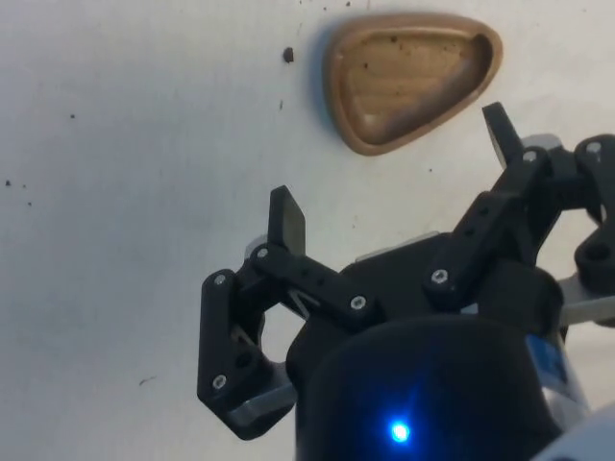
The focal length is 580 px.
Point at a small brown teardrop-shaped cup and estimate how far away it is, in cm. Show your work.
Location: (402, 72)
Endpoints: (329, 106), (490, 28)
Size in the image = √((490 − 329)² + (106 − 28)²) = 179 px
True size ≈ 9.3 cm
Distance = focal length × true size / size in the image = 580 × 9.3 / 179 = 30.1 cm
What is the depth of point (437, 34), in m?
0.306
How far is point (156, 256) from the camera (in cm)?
39.1
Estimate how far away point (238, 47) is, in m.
0.315
